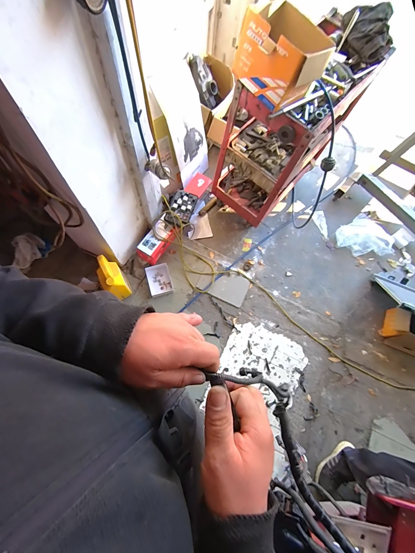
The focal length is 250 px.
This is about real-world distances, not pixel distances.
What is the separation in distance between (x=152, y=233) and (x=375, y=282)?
1435 mm

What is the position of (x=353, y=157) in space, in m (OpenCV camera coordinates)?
(1.177, -0.964, 2.047)

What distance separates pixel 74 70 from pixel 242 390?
2.825 ft

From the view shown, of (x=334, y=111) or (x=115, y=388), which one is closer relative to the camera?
(x=115, y=388)

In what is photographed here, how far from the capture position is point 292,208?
1.815m

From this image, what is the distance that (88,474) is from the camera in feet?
0.651

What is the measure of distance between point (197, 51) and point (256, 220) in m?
1.311

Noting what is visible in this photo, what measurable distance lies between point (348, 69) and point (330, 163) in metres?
0.416

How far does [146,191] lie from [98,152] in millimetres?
392

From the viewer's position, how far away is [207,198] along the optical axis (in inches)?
69.75

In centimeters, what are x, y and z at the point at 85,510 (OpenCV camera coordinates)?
(-8.6, 16.4, 17.9)

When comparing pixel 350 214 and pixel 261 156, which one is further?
pixel 350 214

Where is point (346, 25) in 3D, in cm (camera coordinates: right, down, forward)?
(61.7, -111.9, 113.0)

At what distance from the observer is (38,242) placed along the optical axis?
57.21 inches

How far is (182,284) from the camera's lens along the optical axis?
61.82 inches

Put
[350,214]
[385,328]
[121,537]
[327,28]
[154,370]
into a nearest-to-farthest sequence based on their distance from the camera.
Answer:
[121,537], [154,370], [327,28], [385,328], [350,214]

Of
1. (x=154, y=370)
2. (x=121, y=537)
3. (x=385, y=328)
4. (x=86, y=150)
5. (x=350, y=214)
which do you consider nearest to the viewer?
(x=121, y=537)

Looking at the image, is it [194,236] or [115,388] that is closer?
[115,388]

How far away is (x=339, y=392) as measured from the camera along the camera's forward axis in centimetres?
144.7

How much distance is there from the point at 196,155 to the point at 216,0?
0.997 meters

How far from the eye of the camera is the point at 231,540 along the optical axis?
221 mm

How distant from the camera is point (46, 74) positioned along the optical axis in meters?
0.599

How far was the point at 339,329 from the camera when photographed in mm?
1573
